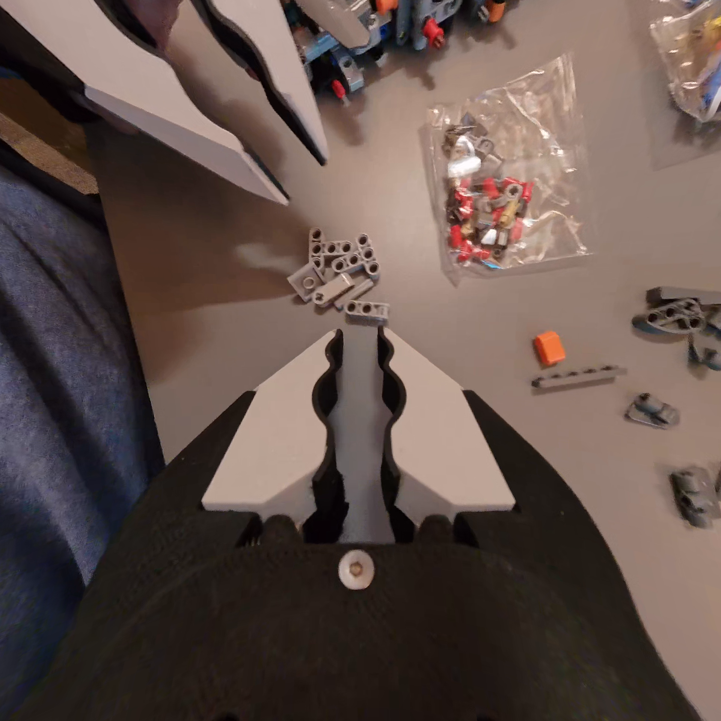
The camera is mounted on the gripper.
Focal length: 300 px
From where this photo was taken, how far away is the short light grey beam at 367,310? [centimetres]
16.2 centimetres

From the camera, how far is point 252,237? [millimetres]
172 millimetres

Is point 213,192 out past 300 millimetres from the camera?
No

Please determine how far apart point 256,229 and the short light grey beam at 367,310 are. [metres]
0.079 metres

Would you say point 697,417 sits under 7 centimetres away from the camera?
No

